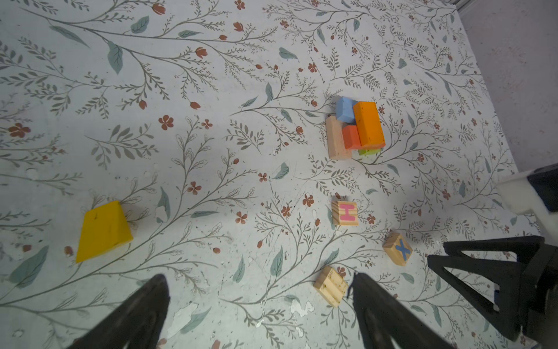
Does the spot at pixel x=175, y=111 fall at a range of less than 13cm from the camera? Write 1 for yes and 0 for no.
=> 0
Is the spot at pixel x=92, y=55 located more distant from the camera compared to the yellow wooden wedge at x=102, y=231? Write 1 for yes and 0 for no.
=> 1
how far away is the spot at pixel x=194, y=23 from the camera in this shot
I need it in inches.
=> 10.6in.
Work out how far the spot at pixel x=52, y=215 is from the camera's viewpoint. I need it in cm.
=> 18.1cm.
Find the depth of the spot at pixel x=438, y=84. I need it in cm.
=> 41.7cm.
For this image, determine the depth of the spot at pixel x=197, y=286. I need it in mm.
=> 203mm.
